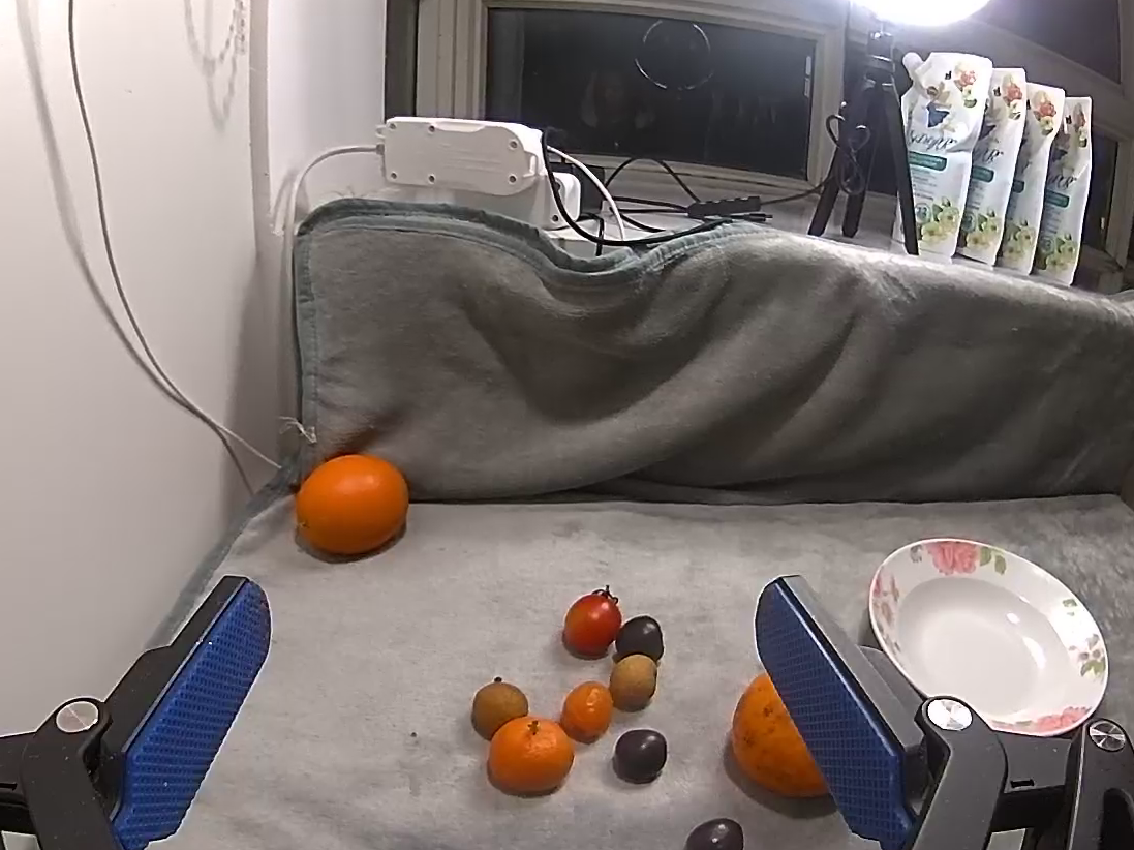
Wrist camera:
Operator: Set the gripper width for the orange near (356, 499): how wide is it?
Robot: 2.9 in
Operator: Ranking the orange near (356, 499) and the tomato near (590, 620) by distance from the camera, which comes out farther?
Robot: the orange
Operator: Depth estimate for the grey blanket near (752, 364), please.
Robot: 16.6 in
